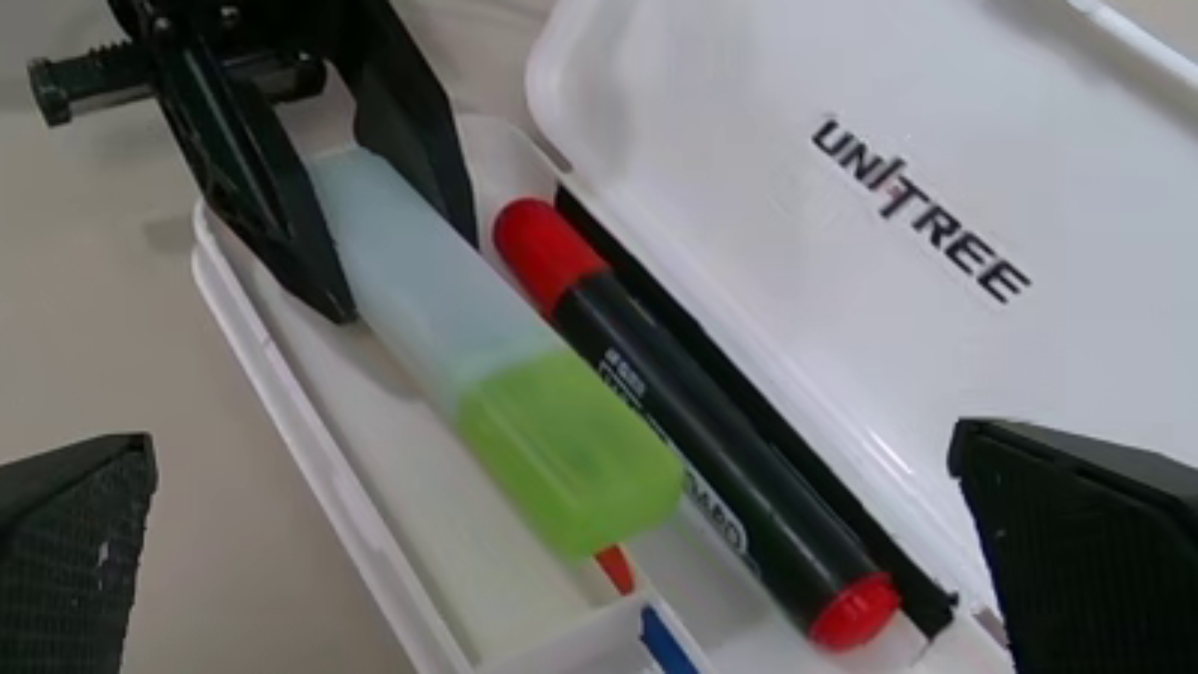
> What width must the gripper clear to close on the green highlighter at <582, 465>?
About 2.9 cm
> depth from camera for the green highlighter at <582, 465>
About 21.9 cm
